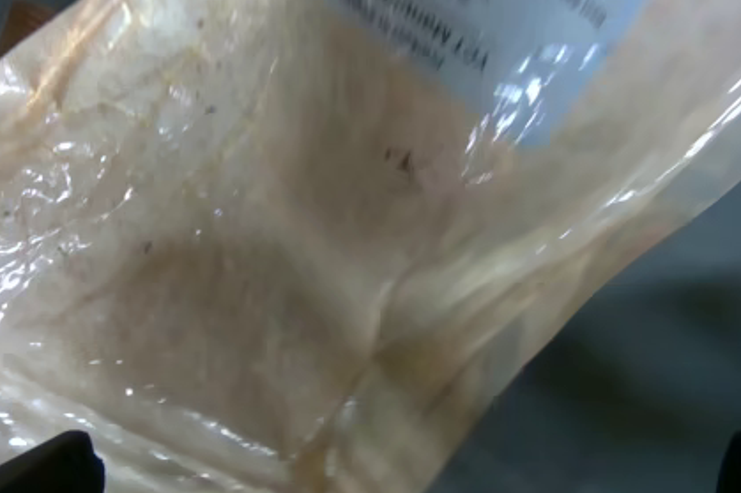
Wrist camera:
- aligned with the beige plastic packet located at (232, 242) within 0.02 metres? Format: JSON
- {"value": false}
